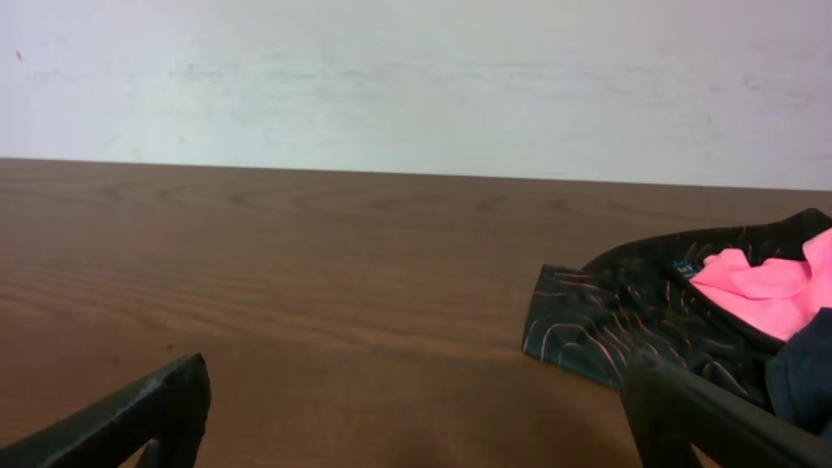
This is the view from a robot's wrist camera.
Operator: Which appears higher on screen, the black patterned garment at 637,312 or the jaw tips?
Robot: the black patterned garment at 637,312
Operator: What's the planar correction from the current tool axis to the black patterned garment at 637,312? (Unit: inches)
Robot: right 7.2 inches; down 5.2 inches
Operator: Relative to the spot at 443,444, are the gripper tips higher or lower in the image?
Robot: higher
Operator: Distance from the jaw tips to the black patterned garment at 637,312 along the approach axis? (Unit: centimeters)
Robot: 21.4 centimeters
